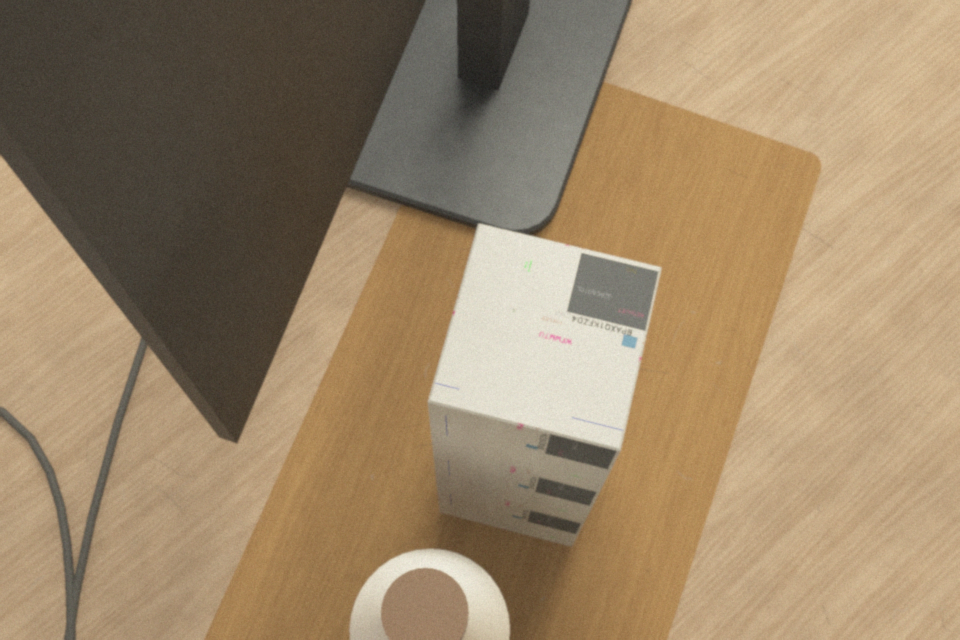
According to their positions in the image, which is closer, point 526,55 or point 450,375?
point 450,375

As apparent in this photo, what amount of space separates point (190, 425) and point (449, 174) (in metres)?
0.20

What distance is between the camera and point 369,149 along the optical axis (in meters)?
0.69

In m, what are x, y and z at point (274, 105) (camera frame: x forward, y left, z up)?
(0.406, 0.068, 0.071)

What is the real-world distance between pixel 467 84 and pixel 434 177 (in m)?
0.06

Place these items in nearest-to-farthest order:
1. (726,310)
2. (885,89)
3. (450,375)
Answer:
(450,375)
(726,310)
(885,89)

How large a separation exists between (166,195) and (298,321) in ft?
1.07

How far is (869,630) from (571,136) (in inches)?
12.07

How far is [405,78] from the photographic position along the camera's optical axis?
0.70 m

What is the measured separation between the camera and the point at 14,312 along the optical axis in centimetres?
66.4

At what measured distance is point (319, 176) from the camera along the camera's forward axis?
1.603ft

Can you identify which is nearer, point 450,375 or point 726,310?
point 450,375

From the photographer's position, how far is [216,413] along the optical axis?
456 millimetres

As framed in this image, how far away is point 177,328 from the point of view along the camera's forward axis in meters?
0.38

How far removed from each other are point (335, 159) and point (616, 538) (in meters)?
0.25

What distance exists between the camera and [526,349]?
439 mm

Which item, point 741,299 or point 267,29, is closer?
point 267,29

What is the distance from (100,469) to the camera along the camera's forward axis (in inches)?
24.86

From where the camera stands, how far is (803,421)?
2.125ft

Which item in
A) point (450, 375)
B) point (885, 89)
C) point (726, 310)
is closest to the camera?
point (450, 375)

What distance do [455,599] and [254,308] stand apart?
0.13 meters

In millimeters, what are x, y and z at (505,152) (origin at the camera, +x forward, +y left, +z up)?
(687, -14, 94)

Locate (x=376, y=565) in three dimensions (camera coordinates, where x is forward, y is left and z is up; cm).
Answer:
(61.8, 5.2, -12.4)
